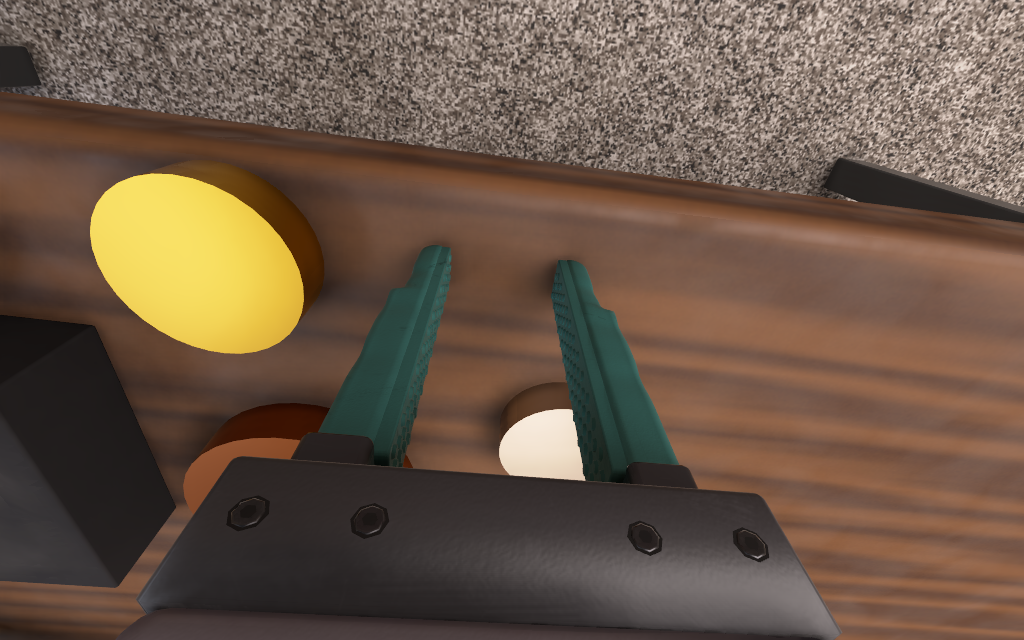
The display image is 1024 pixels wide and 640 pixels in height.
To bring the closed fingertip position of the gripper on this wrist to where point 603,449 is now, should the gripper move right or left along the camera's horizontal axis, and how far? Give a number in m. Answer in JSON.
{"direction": "right", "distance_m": 0.023}

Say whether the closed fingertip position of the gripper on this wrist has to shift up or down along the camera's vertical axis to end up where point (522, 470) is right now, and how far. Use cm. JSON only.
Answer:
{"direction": "down", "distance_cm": 9.3}

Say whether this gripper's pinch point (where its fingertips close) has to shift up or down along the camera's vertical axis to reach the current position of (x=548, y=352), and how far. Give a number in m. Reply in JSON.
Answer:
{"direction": "down", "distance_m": 0.034}

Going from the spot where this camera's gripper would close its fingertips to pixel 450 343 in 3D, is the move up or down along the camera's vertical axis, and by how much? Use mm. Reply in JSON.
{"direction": "down", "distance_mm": 30}

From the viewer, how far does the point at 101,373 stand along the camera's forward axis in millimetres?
184

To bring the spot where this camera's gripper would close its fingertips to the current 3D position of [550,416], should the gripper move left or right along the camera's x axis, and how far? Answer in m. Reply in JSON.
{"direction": "right", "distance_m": 0.021}

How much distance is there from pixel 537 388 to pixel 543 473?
4.4cm

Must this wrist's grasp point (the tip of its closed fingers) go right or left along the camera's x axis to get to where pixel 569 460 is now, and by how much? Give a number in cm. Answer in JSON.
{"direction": "right", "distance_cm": 3.1}

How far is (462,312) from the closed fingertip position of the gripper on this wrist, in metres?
0.03

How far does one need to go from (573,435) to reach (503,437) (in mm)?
32

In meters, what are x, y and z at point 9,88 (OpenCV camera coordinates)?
(-0.911, -0.420, 0.756)

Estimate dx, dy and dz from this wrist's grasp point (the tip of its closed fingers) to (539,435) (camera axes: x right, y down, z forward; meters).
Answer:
(0.016, 0.072, 0.024)

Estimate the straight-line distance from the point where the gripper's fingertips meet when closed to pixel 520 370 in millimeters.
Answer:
51

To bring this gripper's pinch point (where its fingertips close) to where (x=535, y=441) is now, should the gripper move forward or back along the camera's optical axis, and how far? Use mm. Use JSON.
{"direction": "forward", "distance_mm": 26}

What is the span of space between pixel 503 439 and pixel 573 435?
0.03 meters

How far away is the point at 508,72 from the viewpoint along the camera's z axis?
0.75 metres

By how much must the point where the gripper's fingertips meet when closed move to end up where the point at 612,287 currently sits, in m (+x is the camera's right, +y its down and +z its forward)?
(0.045, 0.006, 0.004)

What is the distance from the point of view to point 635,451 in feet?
0.27

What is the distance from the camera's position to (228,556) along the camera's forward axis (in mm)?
49

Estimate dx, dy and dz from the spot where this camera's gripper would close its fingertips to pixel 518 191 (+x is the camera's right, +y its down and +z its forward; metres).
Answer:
(0.006, -0.028, -0.015)
